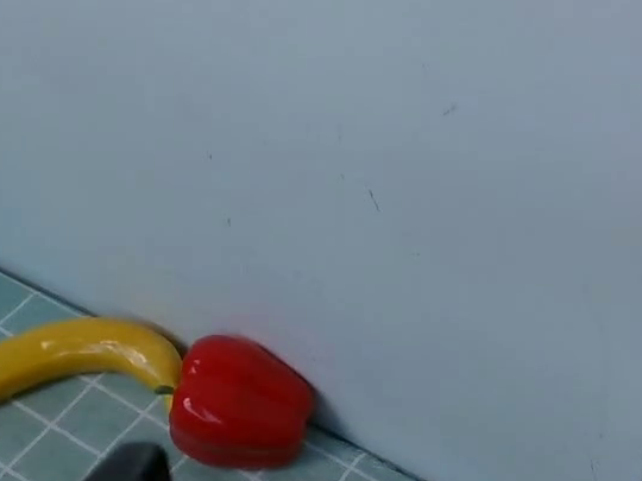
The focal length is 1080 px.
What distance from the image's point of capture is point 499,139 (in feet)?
1.514

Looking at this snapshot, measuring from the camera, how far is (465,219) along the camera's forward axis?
50.8 cm

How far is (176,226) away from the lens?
65.5cm

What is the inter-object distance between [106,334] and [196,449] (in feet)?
0.393

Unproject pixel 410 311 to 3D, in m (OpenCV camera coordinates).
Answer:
(0.049, 0.039, 0.580)

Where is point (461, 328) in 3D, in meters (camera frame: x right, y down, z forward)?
(0.074, 0.046, 0.566)

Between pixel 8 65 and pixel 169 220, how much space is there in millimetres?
128

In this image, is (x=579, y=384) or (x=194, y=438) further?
(x=194, y=438)

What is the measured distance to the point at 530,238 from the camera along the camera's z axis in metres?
0.493

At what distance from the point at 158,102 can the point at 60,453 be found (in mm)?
273

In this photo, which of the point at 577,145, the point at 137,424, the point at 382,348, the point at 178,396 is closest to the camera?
the point at 577,145

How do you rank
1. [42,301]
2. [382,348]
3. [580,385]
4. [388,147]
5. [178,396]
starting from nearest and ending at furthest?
[388,147]
[580,385]
[382,348]
[178,396]
[42,301]

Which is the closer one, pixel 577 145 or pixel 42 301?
pixel 577 145

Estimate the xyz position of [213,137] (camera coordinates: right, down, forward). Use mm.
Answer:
(-57, -55, 572)

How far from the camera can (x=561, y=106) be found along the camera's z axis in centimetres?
43.0

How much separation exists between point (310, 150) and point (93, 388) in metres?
0.307

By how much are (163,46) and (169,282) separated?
0.673 feet

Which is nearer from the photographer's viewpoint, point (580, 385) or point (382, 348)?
point (580, 385)

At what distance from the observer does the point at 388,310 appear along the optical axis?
59.0 centimetres

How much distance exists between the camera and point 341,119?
508 millimetres

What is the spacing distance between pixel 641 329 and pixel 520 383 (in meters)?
0.095

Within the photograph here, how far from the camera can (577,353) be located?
1.743 ft

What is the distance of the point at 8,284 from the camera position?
83.6 centimetres
